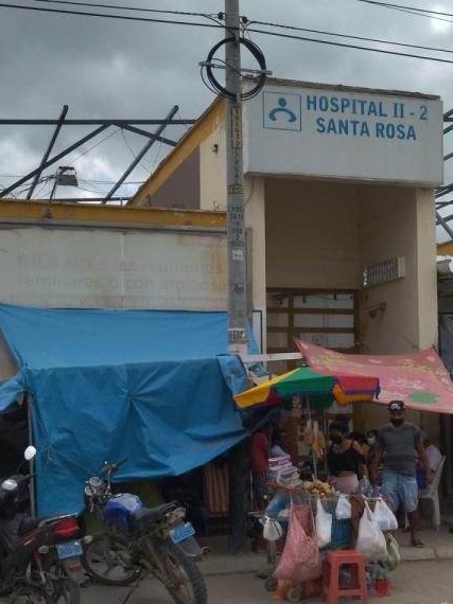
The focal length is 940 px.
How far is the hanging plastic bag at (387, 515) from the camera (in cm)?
877.3
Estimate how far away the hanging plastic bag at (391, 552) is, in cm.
902.3
